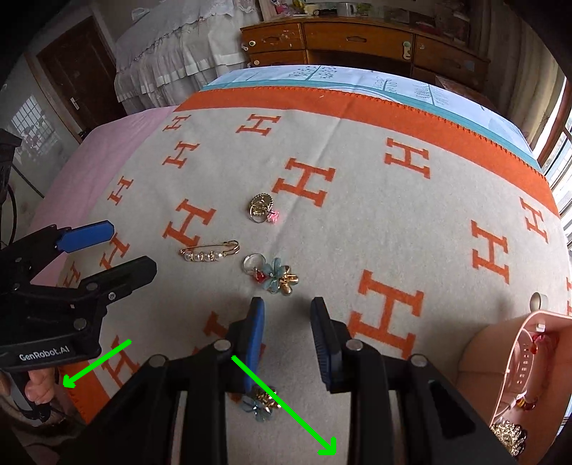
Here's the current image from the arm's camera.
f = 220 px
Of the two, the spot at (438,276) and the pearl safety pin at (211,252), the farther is the pearl safety pin at (211,252).
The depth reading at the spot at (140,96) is 1188 mm.
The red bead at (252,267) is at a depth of 149 mm.
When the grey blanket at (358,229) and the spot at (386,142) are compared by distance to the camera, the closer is the grey blanket at (358,229).
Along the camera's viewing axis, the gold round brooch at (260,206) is 167 mm out.
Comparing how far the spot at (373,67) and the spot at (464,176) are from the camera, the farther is the spot at (373,67).
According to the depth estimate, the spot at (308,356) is 117 mm from the camera.
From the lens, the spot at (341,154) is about 185 mm away.
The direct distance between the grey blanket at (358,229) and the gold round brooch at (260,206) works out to 76 mm.
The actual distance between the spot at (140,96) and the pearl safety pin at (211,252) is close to 2007 mm.
